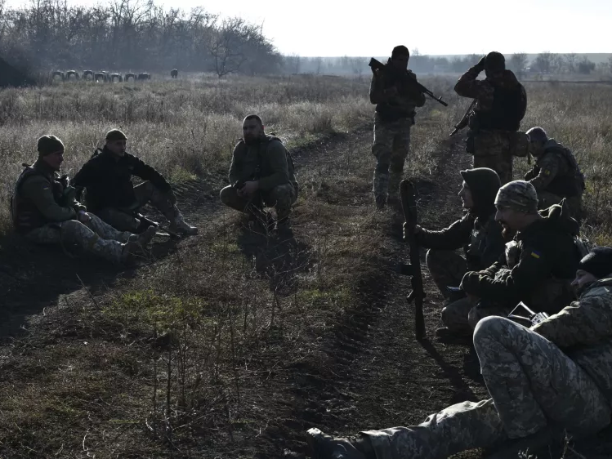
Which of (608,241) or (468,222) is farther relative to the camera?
(608,241)

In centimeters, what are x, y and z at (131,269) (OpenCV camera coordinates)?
(-174, 40, 728)

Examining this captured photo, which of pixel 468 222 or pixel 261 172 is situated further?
pixel 261 172

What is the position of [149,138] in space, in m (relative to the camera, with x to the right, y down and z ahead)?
(-3.02, -1.77, 14.18)

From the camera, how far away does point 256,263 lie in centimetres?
722

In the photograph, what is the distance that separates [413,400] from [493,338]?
1246 mm

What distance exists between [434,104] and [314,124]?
56.9ft

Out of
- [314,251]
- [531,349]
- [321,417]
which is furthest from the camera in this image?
[314,251]

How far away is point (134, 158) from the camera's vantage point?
842cm

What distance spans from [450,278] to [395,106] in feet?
13.9

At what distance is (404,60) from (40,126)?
26.9 feet

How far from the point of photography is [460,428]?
3.63 metres

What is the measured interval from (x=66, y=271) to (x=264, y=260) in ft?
6.31

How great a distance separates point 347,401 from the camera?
4489 mm

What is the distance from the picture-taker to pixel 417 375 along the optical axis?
4948mm

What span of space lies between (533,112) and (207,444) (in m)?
22.6

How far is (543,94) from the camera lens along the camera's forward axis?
3894 centimetres

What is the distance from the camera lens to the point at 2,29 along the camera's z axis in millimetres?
76314

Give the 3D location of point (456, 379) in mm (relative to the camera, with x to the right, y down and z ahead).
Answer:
(1022, 1019, 4878)

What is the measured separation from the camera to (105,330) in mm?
5401

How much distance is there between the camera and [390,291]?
6745mm

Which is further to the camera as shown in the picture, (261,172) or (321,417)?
(261,172)

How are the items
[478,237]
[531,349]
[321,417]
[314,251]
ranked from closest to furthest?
[531,349] → [321,417] → [478,237] → [314,251]
